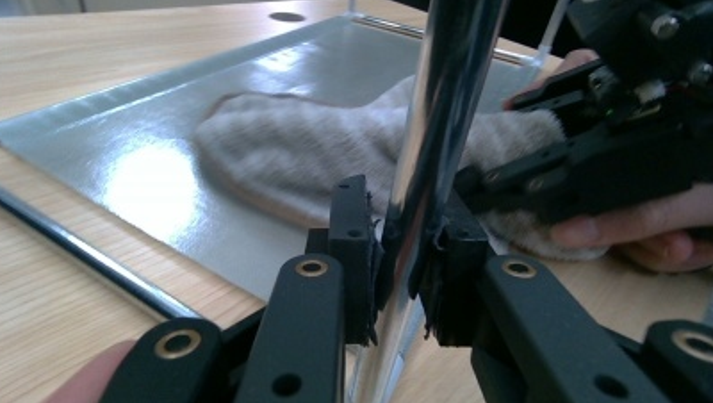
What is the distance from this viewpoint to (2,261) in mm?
165

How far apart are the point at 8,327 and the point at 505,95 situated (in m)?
0.402

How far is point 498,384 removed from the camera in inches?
2.67

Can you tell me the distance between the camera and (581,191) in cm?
15.2

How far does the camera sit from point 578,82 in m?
0.185

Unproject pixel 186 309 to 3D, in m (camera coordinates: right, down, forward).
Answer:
(-0.070, 0.044, 0.157)

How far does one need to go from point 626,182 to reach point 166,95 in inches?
12.15

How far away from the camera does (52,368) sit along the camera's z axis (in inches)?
5.22

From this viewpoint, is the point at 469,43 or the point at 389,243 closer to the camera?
the point at 469,43

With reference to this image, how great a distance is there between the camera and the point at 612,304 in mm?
188

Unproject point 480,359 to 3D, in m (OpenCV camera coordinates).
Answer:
(0.024, 0.031, 0.075)

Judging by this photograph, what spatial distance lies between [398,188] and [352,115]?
0.452ft

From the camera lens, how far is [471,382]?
5.83 inches

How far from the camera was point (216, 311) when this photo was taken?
6.24 inches

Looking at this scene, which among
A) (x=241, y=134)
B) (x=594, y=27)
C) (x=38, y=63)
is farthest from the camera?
(x=38, y=63)

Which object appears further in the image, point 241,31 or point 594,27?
point 241,31

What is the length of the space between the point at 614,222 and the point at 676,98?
0.051m

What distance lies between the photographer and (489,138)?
0.584 ft

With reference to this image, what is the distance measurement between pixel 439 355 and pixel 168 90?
28.8 cm

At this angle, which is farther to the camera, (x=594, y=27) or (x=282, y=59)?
(x=282, y=59)

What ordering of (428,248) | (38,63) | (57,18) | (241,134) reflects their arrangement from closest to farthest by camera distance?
1. (428,248)
2. (241,134)
3. (38,63)
4. (57,18)

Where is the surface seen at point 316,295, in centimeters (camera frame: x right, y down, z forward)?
(-0.7, 1.6, 6.6)

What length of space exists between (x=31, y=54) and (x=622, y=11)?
433mm
